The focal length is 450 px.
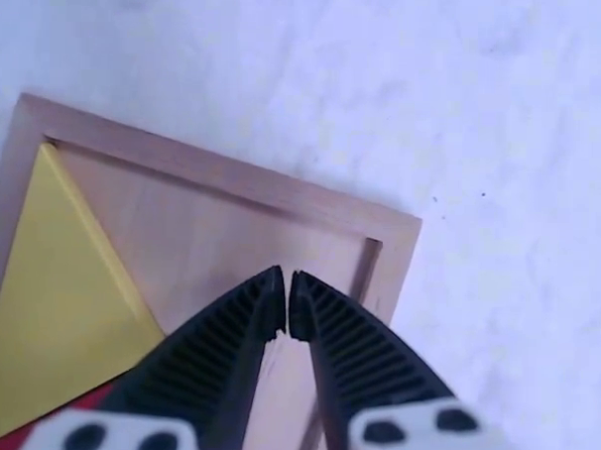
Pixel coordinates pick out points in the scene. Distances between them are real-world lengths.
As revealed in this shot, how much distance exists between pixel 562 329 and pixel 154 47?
0.16 m

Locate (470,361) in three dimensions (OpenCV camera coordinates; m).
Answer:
(0.055, 0.044, 0.144)

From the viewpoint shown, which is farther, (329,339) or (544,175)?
(544,175)

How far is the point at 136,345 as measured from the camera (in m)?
0.14

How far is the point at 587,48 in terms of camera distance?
0.14 metres

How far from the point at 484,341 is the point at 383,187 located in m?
0.06

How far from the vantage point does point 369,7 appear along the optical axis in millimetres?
137

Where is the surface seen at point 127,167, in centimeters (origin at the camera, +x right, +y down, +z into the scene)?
(-5.3, -1.8, 13.8)

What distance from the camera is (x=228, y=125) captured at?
0.14 m

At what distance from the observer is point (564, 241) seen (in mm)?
142

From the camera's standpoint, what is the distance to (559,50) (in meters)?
0.14

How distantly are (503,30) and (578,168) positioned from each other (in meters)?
0.05

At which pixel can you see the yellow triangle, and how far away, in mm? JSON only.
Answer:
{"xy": [56, 288], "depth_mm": 138}

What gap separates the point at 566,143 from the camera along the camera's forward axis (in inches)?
5.53

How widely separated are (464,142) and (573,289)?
6.0cm

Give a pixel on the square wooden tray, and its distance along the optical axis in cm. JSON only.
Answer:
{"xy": [225, 181], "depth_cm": 13.8}

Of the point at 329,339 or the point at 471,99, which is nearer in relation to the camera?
the point at 329,339

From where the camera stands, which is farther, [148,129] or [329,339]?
[148,129]

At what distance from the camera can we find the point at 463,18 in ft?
0.45
